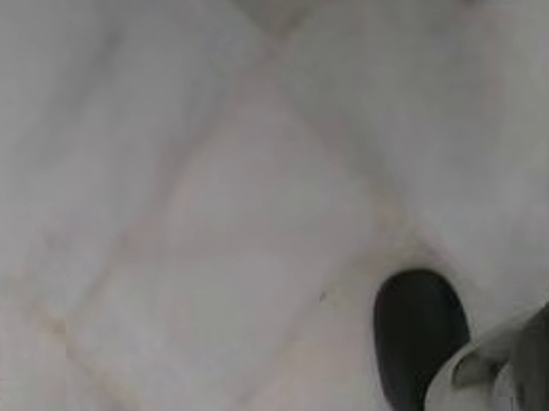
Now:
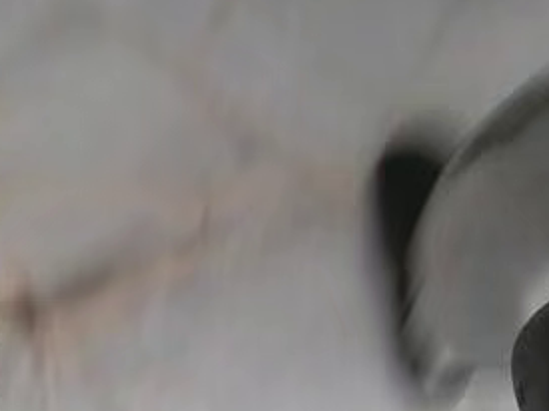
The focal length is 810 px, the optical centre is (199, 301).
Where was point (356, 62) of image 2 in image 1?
[220, 344]
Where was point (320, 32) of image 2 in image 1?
[189, 313]
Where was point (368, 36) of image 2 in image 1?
[233, 321]
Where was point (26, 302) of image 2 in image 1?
out of view
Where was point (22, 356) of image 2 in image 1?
out of view
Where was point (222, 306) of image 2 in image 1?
out of view
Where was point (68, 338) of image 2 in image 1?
out of view
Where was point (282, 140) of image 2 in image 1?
[147, 409]
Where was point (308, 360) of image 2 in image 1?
out of view
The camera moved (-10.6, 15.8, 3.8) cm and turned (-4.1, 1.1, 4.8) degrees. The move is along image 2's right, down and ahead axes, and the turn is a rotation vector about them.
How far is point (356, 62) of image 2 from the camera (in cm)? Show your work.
Match in image 1: (220, 344)
Lens distortion: small
Corrected for the turn = (220, 344) rotated by (4.1, -1.1, -4.8) degrees = (206, 285)
Shift in y = 285 - 62 = 223 px
Pixels from centre = 285 - 301 = -16 px
Depth = (focal length * move down - pixels from centre * move ahead) / shift = (810 * 15.8 - (-16) * 3.8) / 223 = (12798 - (-60.8)) / 223 = 12858.8 / 223 = 57.7 cm
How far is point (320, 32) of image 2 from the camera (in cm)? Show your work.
Match in image 1: (189, 313)
Lens distortion: small
Corrected for the turn = (189, 313) rotated by (4.1, -1.1, -4.8) degrees = (172, 256)
Shift in y = 256 - 32 = 224 px
Pixels from centre = 256 - 301 = -45 px
Depth = (focal length * move down - pixels from centre * move ahead) / shift = (810 * 15.8 - (-45) * 3.8) / 224 = (12798 - (-171)) / 224 = 12969 / 224 = 57.9 cm
